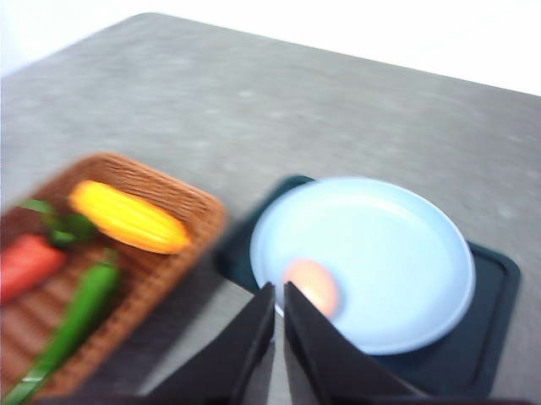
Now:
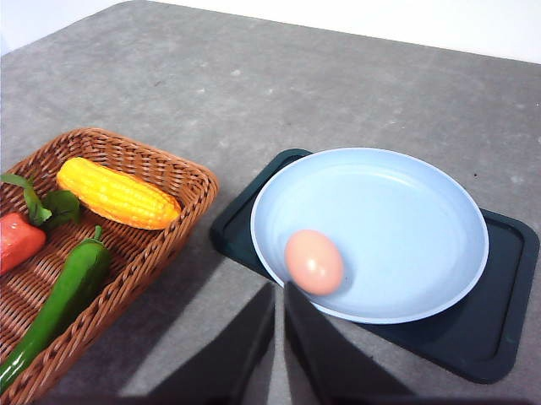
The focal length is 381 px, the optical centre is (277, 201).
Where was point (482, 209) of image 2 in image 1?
[470, 243]
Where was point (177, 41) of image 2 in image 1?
[190, 59]
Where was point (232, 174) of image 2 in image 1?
[238, 198]
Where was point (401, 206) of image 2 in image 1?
[395, 237]
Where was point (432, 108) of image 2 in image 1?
[431, 138]
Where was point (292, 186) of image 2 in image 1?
[293, 214]
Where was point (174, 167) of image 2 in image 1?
[185, 195]
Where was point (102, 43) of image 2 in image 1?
[117, 58]
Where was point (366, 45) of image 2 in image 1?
[371, 70]
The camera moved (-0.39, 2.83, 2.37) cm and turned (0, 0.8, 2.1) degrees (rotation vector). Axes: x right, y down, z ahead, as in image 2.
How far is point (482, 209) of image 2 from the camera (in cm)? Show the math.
Match in image 1: (470, 243)
Lens distortion: small
With the camera's turn undone = (470, 243) rotated by (0, -0.8, -2.1) degrees = (465, 236)
Parallax in y = 236 - 209 = 27 px
Pixels from centre = 236 - 201 = 35 px
Depth = (focal length * move down - pixels from centre * move ahead) / parallax = (381 * 2.83 - 35 * 2.37) / 27 = (1078.23 - 82.95) / 27 = 995.28 / 27 = 36.9 cm
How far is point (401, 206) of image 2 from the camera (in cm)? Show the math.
Match in image 1: (395, 237)
Lens distortion: small
With the camera's turn undone = (395, 237) rotated by (0, -0.8, -2.1) degrees = (390, 233)
Parallax in y = 233 - 206 = 27 px
Pixels from centre = 233 - 201 = 32 px
Depth = (focal length * move down - pixels from centre * move ahead) / parallax = (381 * 2.83 - 32 * 2.37) / 27 = (1078.23 - 75.84) / 27 = 1002.39 / 27 = 37.1 cm
